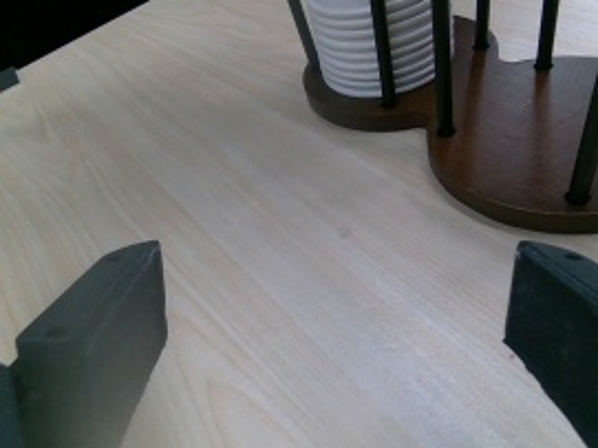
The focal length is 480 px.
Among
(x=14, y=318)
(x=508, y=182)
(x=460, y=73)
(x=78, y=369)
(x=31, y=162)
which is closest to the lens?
(x=78, y=369)

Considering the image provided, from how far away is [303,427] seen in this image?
0.151 metres

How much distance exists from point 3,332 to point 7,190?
0.406ft

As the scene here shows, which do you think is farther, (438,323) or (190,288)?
(190,288)

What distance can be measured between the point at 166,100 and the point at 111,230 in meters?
0.123

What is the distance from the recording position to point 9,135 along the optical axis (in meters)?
0.362

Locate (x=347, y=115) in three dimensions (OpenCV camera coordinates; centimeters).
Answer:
(2.5, -5.6, 24.9)

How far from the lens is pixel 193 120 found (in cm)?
30.4

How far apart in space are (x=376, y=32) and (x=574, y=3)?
0.154 meters

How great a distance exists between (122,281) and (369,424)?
0.325ft

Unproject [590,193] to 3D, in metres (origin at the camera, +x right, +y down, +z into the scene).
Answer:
(0.106, -0.011, 0.174)

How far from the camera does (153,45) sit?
16.24 inches

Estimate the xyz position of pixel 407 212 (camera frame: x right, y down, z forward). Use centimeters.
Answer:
(4.6, -0.5, 20.4)

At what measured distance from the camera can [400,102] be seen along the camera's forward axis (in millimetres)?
241

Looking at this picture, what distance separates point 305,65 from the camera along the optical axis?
31.6cm

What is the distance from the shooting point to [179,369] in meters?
0.178

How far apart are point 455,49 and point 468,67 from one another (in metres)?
0.021

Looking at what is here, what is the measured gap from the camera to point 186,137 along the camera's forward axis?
292mm

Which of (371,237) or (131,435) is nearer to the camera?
(131,435)

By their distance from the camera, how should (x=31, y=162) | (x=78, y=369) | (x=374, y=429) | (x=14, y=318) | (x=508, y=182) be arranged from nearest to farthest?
(x=78, y=369) → (x=374, y=429) → (x=508, y=182) → (x=14, y=318) → (x=31, y=162)

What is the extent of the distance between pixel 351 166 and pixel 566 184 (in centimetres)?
9.3

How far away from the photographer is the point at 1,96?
1.390 feet

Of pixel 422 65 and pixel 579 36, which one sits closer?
pixel 422 65
